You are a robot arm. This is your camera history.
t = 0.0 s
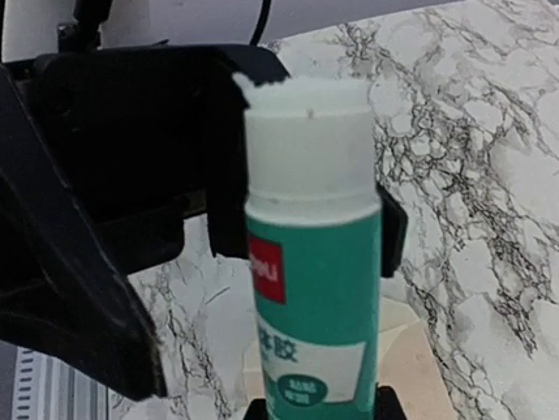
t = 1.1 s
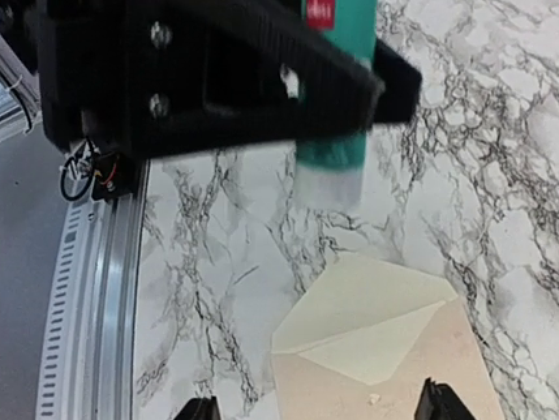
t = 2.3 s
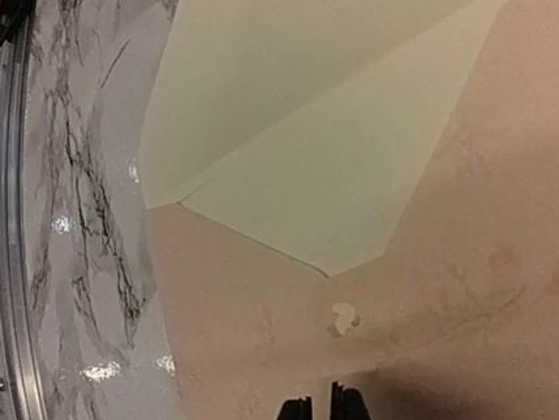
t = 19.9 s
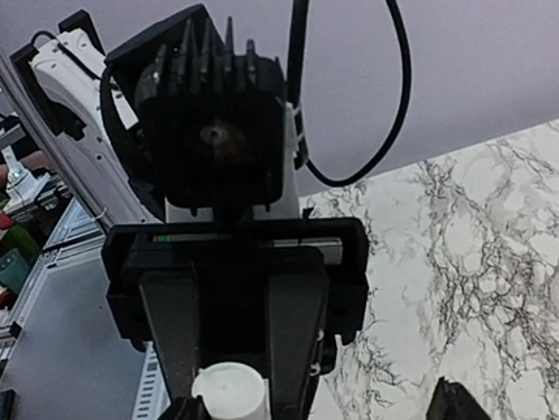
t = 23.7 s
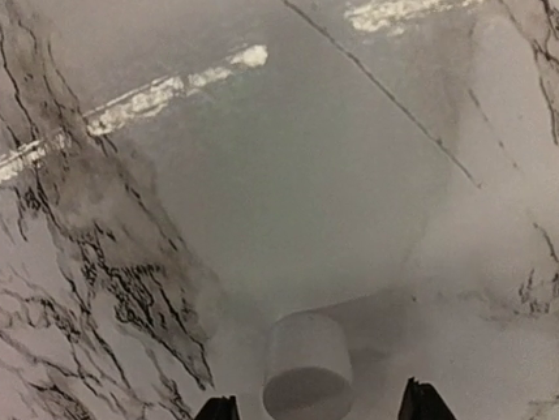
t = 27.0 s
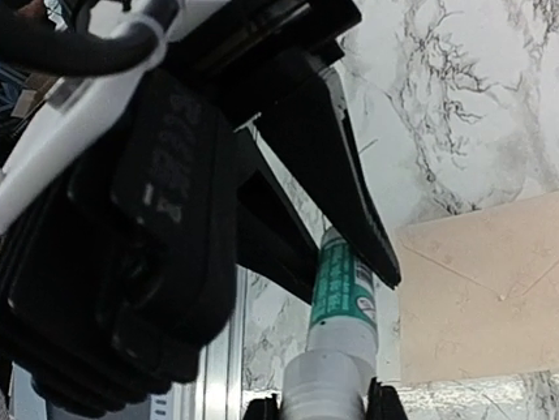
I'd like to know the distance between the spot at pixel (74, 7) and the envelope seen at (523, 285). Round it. 11 inches
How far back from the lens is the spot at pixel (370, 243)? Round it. 5 inches
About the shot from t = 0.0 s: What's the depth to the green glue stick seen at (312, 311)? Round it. 2 inches
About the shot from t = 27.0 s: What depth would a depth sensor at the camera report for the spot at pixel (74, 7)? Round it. 5 inches
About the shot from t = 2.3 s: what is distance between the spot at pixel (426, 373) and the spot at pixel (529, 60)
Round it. 3 inches
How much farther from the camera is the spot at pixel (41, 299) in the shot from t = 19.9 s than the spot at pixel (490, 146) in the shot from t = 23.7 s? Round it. 31 inches
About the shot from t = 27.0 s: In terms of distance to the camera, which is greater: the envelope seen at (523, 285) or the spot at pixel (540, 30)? the spot at pixel (540, 30)
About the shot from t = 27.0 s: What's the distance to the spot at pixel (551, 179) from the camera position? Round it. 10 inches
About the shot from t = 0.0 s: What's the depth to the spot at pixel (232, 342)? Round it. 16 inches
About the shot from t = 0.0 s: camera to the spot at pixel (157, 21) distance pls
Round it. 26 inches
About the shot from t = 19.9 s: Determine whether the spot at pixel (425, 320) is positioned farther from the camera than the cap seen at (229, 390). yes
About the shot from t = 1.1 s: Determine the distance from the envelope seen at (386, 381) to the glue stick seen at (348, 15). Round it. 11 inches
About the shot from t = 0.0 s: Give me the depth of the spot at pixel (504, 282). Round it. 15 inches
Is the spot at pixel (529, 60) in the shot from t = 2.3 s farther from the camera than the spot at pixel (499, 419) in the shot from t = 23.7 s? no
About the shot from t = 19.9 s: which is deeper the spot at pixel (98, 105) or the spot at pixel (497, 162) the spot at pixel (497, 162)
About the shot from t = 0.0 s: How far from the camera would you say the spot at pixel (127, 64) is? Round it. 4 inches
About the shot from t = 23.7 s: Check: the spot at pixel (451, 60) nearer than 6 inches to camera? yes
